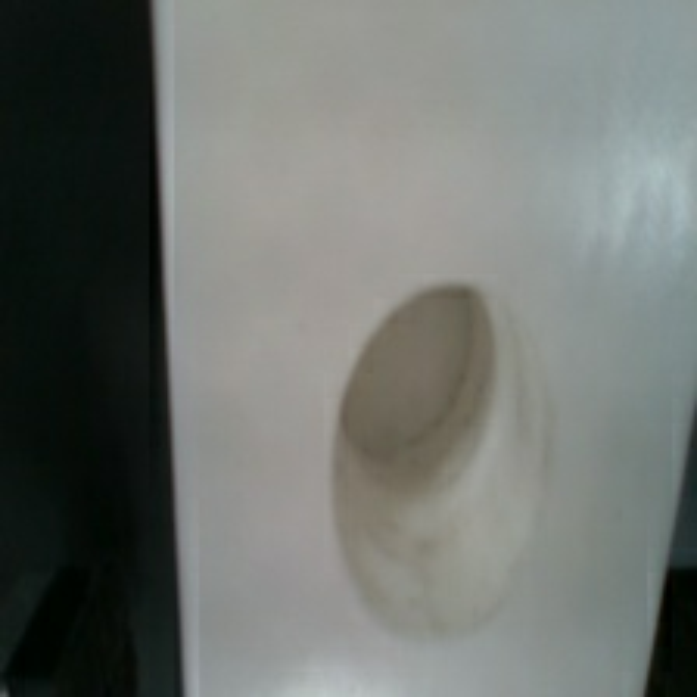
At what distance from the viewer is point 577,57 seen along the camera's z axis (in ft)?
0.255

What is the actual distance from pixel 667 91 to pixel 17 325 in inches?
4.23

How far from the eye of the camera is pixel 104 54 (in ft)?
0.242

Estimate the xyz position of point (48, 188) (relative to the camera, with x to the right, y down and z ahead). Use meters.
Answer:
(-0.047, -0.013, 0.076)

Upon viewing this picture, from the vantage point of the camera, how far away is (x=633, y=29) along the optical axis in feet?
0.254

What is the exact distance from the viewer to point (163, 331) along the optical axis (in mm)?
83

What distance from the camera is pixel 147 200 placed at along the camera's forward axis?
78mm

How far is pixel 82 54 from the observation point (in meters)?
0.073

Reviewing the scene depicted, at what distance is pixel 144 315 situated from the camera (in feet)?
0.269

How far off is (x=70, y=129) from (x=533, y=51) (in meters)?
0.072

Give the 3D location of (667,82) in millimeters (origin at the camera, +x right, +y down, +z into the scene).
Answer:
(51, -24, 80)

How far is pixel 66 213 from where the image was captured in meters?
0.077

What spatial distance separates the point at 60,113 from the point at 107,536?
0.136ft

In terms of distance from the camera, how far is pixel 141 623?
0.298 ft

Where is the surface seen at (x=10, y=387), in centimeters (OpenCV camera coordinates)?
(-5.7, 0.4, 8.1)

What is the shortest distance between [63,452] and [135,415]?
1.3 cm

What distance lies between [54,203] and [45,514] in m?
0.032
